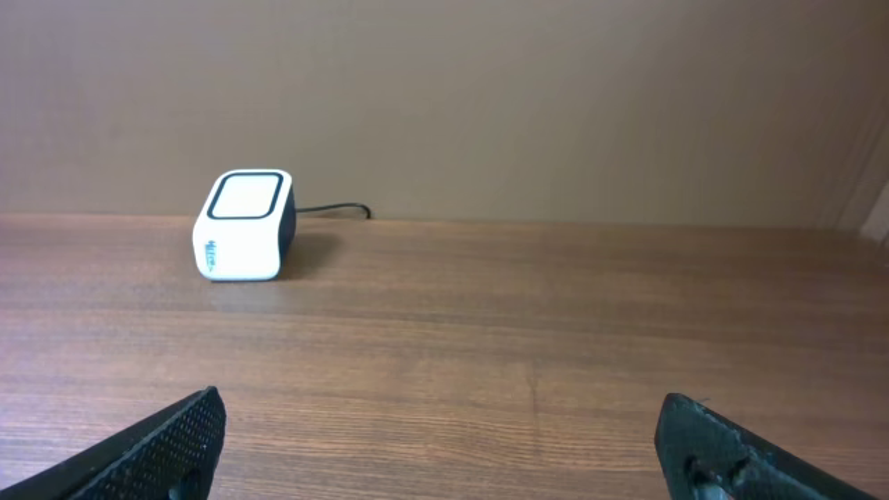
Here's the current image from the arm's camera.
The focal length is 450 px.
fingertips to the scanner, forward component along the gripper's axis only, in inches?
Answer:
14.6 in.
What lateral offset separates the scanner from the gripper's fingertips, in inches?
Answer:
Left by 8.2 in.
